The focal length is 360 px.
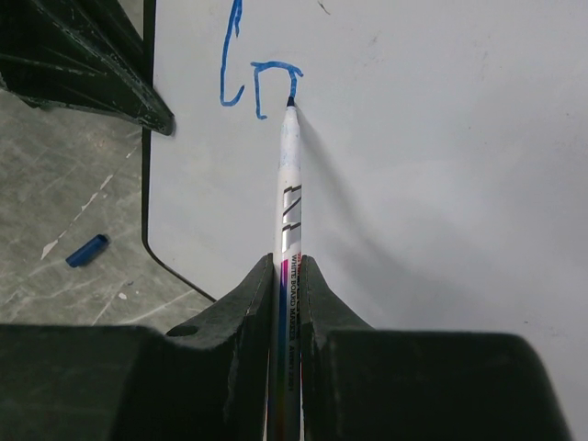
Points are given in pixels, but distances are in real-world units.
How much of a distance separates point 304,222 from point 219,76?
82 mm

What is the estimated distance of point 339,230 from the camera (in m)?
0.184

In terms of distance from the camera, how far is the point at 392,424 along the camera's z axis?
0.093 ft

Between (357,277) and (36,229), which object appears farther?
(36,229)

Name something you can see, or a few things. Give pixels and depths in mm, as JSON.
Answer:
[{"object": "white marker", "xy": [290, 184], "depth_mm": 135}]

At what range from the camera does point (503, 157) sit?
0.407 feet

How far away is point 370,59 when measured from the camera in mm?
125

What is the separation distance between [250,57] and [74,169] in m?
0.278

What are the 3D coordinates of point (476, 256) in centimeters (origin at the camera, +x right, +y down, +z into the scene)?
(7.6, 1.7, 15.6)

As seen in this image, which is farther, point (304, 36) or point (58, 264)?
point (58, 264)

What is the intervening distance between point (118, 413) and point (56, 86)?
0.688 ft

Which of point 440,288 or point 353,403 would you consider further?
point 440,288

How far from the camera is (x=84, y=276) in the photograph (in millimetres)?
344

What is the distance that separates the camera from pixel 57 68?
0.179 m

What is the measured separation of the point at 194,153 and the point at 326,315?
14.5cm

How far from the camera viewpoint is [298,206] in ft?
0.440

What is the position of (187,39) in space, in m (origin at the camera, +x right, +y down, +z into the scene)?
(-0.049, -0.078, 0.156)

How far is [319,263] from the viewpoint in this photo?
0.208m
